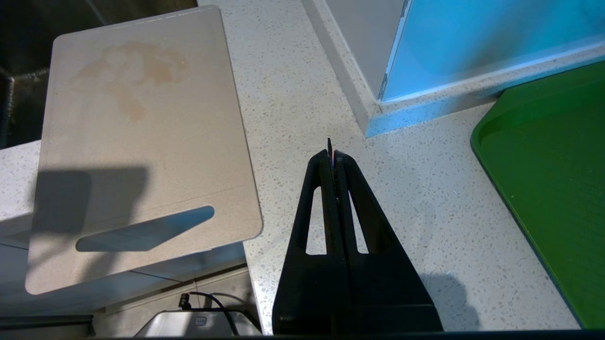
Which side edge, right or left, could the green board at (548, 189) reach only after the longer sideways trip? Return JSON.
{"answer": "left"}
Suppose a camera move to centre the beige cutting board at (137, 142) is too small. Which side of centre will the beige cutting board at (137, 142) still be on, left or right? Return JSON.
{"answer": "left"}
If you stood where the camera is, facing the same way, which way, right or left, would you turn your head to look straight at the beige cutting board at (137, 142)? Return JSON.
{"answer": "left"}
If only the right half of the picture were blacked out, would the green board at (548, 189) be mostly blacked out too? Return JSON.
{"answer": "yes"}
